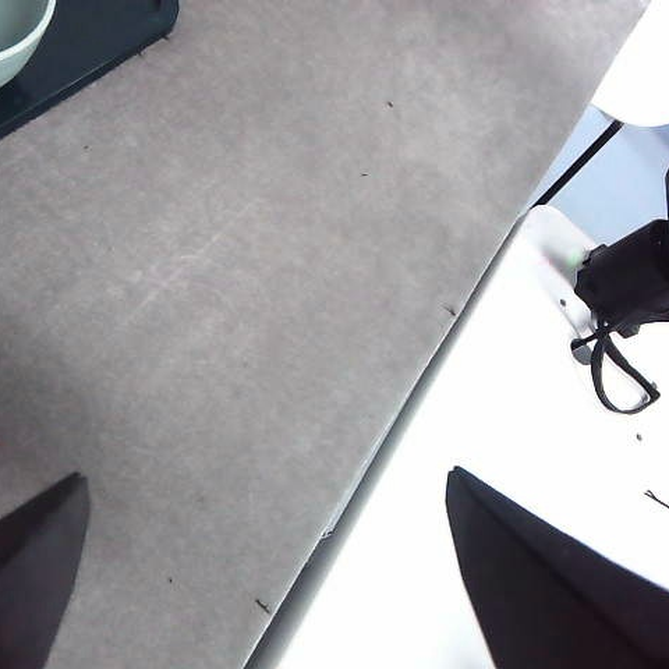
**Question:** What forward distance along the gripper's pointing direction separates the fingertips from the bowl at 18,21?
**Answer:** 9.5 in

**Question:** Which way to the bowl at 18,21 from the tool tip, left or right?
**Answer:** left

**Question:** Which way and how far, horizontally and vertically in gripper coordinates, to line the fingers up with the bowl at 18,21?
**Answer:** 4.9 in to the left, 4.2 in up

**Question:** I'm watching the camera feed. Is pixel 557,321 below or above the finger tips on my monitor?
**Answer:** above

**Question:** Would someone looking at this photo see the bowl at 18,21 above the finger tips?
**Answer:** yes

